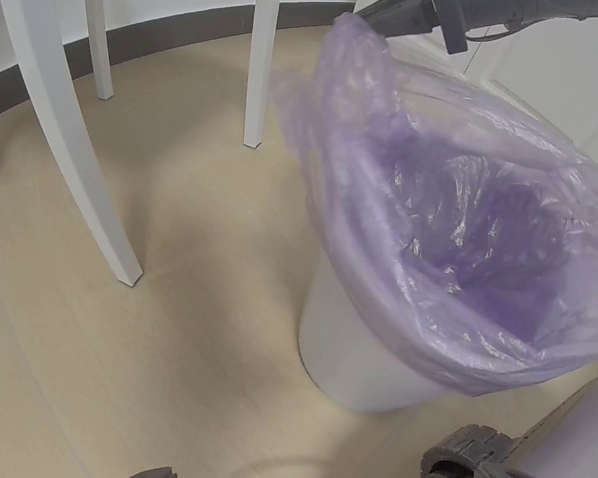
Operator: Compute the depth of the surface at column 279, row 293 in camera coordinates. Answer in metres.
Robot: 0.422
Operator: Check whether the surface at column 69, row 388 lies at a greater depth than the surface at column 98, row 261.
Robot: no
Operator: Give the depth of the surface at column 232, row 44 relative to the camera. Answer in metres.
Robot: 0.907
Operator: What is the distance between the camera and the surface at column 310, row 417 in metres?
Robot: 0.326
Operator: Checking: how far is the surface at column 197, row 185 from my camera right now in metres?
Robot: 0.520
